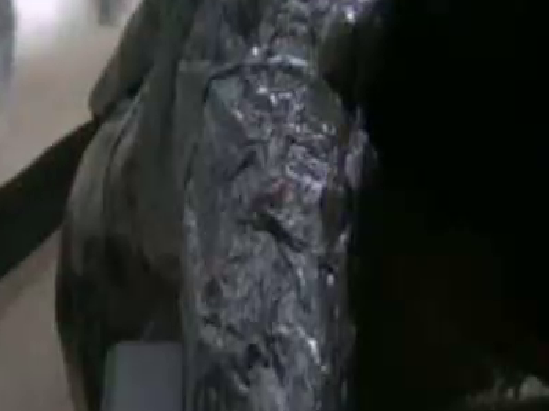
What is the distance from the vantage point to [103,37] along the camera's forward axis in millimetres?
294

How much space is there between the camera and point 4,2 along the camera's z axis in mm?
240

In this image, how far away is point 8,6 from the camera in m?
0.24

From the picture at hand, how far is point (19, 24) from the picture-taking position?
0.25 m
